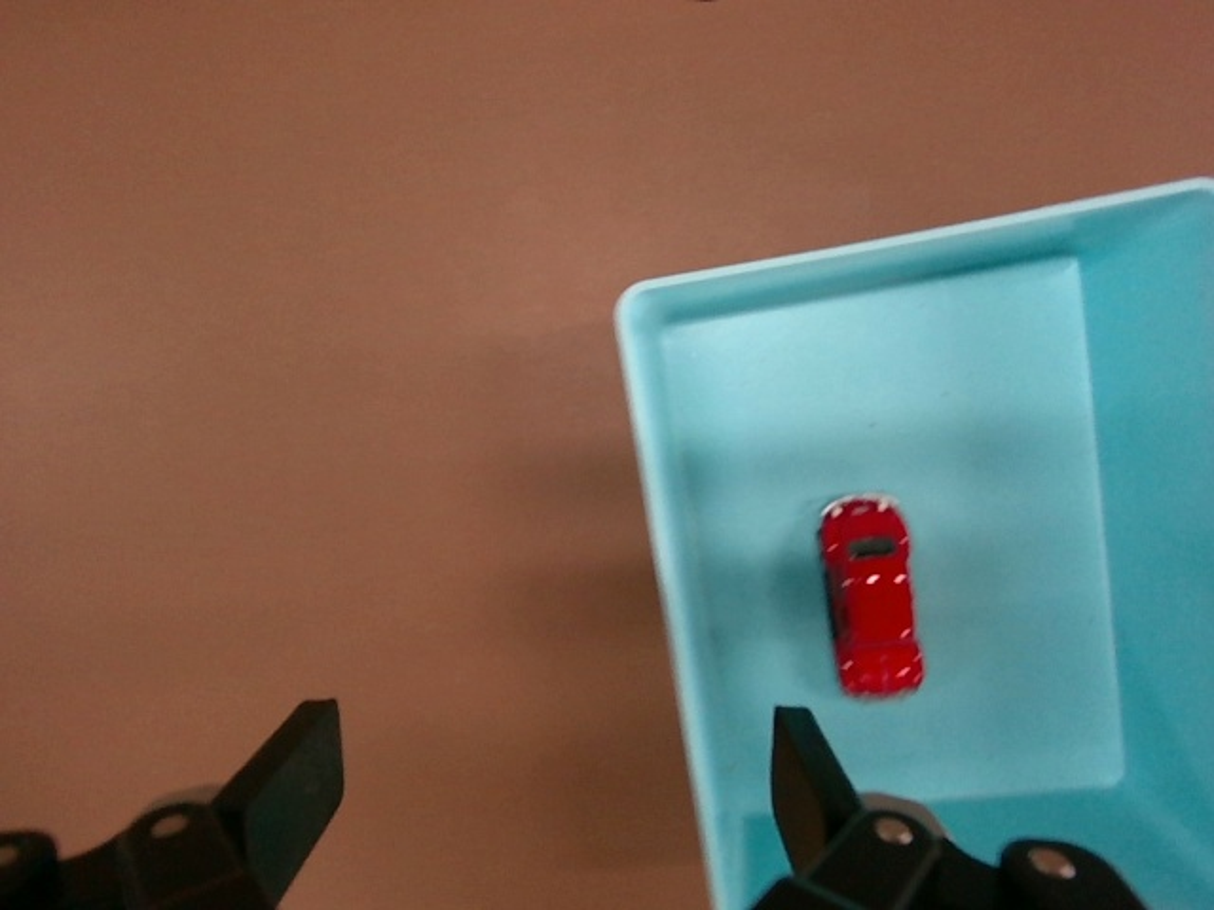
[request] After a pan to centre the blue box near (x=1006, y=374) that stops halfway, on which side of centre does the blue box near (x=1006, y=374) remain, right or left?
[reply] Right
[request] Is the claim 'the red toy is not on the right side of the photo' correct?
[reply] No
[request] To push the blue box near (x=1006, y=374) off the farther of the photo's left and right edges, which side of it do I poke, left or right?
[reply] Right
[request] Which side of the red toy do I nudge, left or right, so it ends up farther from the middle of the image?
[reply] Left
